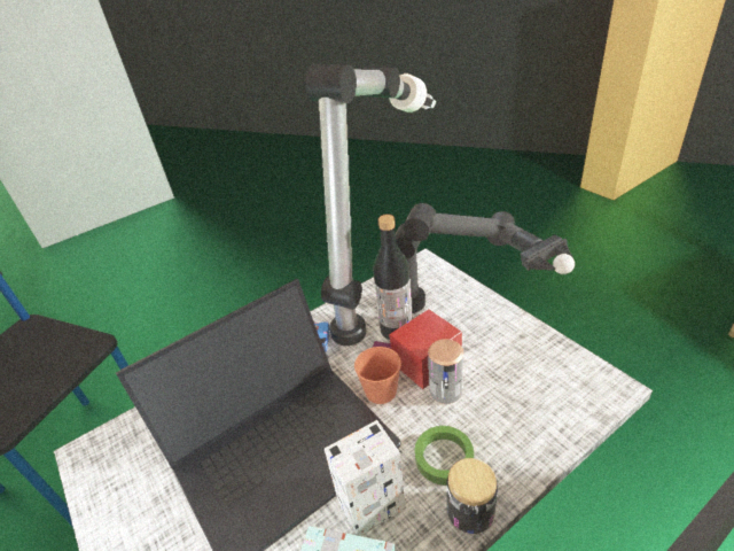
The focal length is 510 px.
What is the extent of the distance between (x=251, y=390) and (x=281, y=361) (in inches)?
3.17

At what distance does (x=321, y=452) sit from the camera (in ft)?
3.040

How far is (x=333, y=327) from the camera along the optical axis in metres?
1.150

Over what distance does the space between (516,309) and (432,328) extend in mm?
264

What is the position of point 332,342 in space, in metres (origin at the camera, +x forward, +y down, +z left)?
(1.162, 0.154, 0.080)

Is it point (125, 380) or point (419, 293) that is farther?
point (419, 293)

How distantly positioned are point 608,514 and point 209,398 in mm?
1207

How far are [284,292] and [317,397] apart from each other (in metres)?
0.227

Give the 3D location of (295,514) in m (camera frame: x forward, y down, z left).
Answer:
(0.840, 0.398, 0.119)

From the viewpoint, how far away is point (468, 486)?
75.7 cm

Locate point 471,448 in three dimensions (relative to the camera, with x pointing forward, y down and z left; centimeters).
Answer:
(89.0, 30.4, -18.5)

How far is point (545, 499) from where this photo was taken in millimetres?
1510

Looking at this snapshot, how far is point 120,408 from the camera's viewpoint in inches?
76.93

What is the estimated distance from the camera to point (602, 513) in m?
1.462

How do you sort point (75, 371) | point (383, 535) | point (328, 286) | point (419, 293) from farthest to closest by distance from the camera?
1. point (75, 371)
2. point (419, 293)
3. point (328, 286)
4. point (383, 535)

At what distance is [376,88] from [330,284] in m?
0.415

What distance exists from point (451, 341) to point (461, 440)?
0.586 ft

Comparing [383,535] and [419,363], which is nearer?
[383,535]

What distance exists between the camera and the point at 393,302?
1074 mm

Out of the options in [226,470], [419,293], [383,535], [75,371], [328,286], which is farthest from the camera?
[75,371]

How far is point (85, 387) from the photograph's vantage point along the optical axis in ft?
6.753

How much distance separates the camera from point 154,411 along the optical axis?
2.926ft
